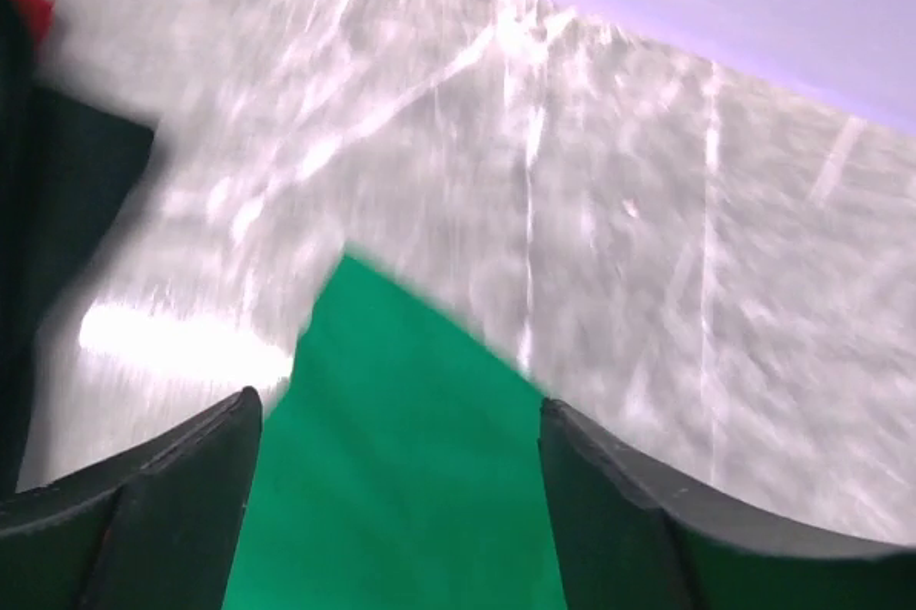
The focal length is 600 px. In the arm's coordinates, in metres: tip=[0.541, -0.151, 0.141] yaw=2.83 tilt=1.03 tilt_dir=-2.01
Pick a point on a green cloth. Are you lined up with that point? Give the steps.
Green cloth: pixel (395, 578)
Spot straight below the gripper: (351, 411)
Gap right in the image ≈ 0.021 m
Gap up in the image ≈ -0.073 m
Image right, in the arm's axes = (cos(yaw), sin(yaw)) = (cos(2.83), sin(2.83)) = (-0.952, 0.307)
Image up, in the arm's axes = (-sin(yaw), cos(yaw)) = (-0.307, -0.952)
Move = gap right · image right + gap up · image up = 0.021 · (-0.952, 0.307) + (-0.073) · (-0.307, -0.952) = (0.002, 0.076) m
Goal = tip + move = (0.541, -0.151) + (0.002, 0.076) = (0.543, -0.075) m
Length of the move = √(0.002² + 0.076²) = 0.076 m
Lined up (within 0.02 m)? 0.076 ≥ 0.02, so no
